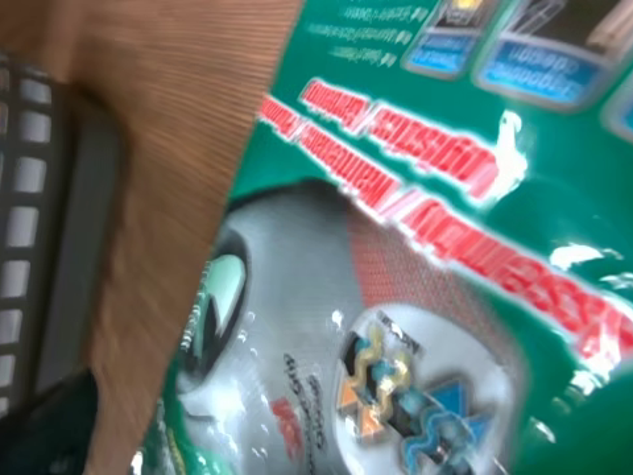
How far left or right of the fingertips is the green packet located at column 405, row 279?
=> 21 millimetres to the right
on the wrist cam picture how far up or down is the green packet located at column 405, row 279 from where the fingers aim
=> 36 millimetres up
